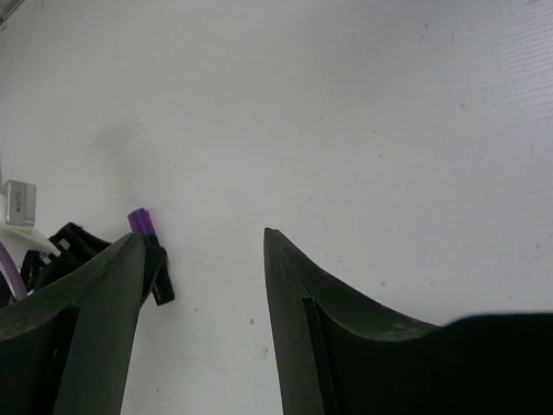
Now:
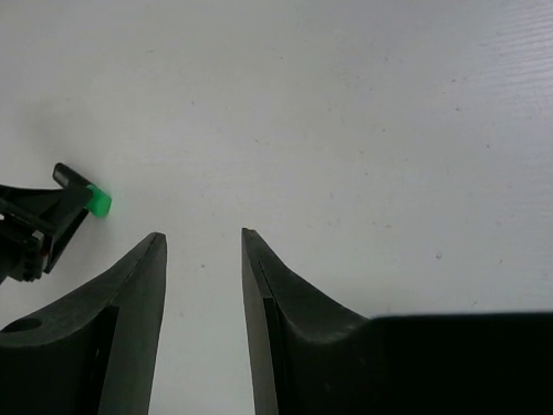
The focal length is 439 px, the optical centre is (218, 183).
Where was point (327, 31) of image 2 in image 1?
[274, 97]
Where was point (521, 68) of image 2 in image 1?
[423, 117]
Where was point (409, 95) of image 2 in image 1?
[343, 146]
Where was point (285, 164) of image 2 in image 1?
[253, 213]
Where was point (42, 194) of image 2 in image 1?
moved
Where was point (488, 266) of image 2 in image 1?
[423, 288]
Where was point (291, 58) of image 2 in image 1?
[248, 122]
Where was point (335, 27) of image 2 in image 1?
[279, 93]
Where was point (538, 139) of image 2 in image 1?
[444, 176]
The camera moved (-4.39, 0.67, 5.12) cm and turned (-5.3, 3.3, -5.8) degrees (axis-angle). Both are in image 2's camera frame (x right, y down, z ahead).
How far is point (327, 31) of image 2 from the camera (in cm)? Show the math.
In image 1: (274, 97)
Lens distortion: small
Corrected for the turn = (274, 97) rotated by (5.3, -3.3, 5.8) degrees = (260, 60)
Shift in x = 260 − 327 = -67 px
Pixels from centre = 260 − 218 = 42 px
Depth = (focal length × move right − pixels from centre × move ahead) / shift = (439 × (-4.39) − 42 × 5.12) / (-67) = (-1927.21 − 215.04) / (-67) = -2142.25 / (-67) = 32.0 cm
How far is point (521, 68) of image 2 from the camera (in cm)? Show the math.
In image 1: (423, 117)
Lens distortion: small
Corrected for the turn = (423, 117) rotated by (5.3, -3.3, 5.8) degrees = (404, 97)
Shift in x = 404 − 521 = -117 px
Pixels from centre = 404 − 218 = 186 px
Depth = (focal length × move right − pixels from centre × move ahead) / shift = (439 × (-4.39) − 186 × 5.12) / (-117) = (-1927.21 − 952.32) / (-117) = -2879.53 / (-117) = 24.6 cm
